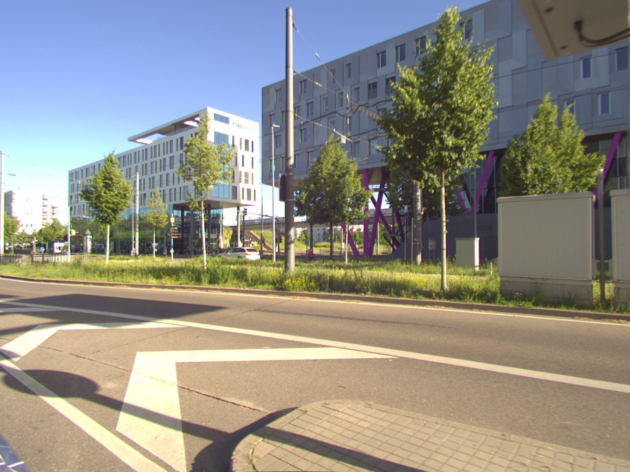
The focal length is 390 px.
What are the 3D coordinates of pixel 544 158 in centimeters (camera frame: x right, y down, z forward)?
(988, -326, 1746)

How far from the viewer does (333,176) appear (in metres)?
42.8

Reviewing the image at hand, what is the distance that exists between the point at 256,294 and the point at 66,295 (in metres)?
5.75

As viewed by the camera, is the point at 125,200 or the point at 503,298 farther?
the point at 125,200

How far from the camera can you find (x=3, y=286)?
15081mm

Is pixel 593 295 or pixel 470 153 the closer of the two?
pixel 593 295

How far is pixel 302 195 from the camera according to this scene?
4597 centimetres

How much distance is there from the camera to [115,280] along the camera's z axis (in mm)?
14191

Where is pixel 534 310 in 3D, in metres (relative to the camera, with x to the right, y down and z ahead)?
(4.07, 1.35, 7.54)

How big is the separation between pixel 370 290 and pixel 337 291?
0.90 metres

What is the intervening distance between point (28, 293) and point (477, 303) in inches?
512

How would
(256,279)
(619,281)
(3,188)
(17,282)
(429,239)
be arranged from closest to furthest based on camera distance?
(619,281), (256,279), (17,282), (3,188), (429,239)

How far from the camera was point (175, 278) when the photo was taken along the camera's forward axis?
13.7 m

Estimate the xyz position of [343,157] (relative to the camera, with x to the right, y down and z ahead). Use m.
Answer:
(3.20, -8.66, 44.54)

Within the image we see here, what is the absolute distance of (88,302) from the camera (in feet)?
32.5

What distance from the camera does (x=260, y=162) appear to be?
6635 cm

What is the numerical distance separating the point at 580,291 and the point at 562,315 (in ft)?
3.31

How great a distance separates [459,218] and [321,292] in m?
39.7

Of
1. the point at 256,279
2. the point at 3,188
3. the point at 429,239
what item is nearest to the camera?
the point at 256,279

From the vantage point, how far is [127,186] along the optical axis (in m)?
22.6

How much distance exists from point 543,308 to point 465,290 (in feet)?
5.14

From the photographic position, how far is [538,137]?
18.4m

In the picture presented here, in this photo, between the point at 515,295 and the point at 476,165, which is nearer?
the point at 515,295
